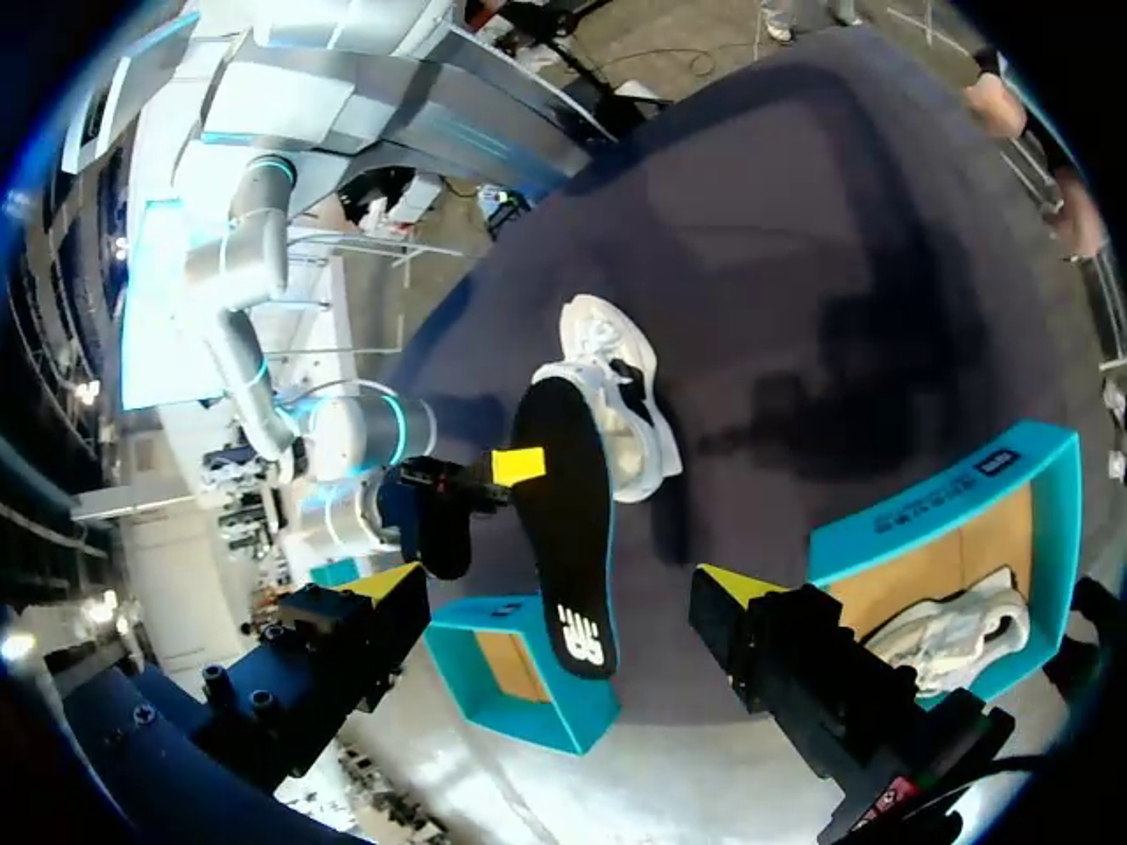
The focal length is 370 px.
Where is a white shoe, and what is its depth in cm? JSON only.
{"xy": [608, 361], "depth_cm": 45.5}
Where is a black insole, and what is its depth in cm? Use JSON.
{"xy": [566, 506], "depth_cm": 27.0}
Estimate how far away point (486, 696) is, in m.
0.750
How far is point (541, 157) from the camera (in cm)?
74.8
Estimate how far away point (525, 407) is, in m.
0.313
